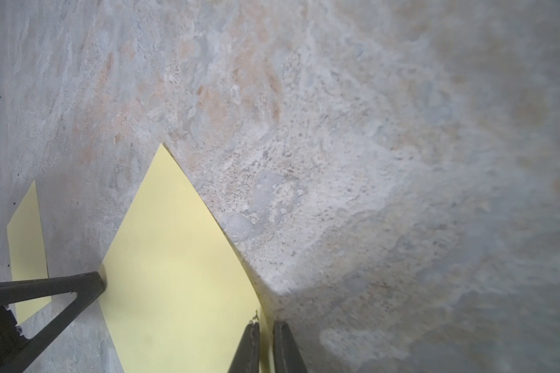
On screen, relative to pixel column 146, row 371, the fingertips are higher.
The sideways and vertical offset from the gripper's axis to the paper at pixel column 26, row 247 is 32.6 cm to the left and 9.0 cm down.
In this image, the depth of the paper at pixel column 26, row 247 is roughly 29.6 cm.
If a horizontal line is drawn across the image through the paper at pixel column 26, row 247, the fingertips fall below it.
